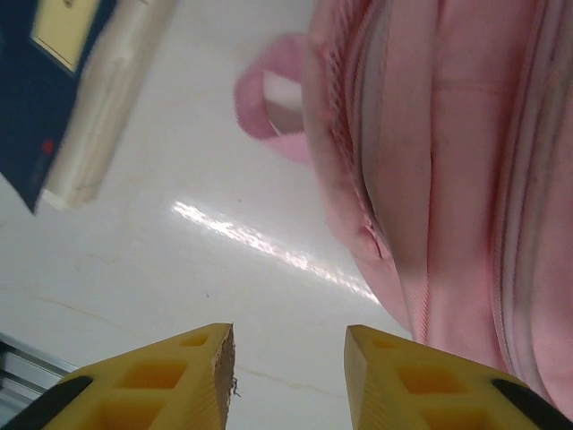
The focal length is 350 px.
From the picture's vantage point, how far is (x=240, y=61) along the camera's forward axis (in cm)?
18.0

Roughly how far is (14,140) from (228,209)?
0.389 feet

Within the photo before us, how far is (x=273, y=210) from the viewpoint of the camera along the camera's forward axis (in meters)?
0.20

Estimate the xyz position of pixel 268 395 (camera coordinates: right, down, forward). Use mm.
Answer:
(-12, 129, 250)

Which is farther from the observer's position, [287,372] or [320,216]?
[287,372]

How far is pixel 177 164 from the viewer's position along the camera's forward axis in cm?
20.4

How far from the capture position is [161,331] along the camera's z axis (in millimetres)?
247

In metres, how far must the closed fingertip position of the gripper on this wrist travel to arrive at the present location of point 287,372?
0.16

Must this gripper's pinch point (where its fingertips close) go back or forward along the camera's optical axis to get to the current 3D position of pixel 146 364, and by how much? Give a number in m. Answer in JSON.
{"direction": "back", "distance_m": 0.022}

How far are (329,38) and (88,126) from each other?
14.5 centimetres

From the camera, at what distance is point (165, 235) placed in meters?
0.22

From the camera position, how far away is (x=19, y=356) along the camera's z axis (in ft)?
0.92

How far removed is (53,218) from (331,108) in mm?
205

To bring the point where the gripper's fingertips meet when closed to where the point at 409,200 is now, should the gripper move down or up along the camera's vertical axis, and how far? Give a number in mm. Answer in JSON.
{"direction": "up", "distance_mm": 38}

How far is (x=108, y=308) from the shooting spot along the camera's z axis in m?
0.25

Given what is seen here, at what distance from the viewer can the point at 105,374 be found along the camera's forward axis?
65 mm

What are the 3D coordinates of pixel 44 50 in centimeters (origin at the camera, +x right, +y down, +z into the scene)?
(-11.5, -7.8, 16.6)

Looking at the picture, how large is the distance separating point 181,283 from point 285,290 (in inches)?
2.73

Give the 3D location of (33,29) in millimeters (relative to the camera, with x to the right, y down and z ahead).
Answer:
(-119, -88, 165)

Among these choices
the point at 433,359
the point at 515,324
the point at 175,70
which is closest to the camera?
the point at 433,359

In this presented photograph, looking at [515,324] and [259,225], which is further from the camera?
[259,225]

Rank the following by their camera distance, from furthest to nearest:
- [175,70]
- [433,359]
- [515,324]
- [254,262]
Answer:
[254,262] → [175,70] → [515,324] → [433,359]

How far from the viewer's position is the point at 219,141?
19.5 centimetres

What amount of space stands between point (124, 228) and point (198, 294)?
0.06 m

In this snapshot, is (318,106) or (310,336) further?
(310,336)

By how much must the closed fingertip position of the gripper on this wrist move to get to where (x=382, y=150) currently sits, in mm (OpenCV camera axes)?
(26, -52, 6)

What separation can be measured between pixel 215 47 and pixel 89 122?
0.263 feet
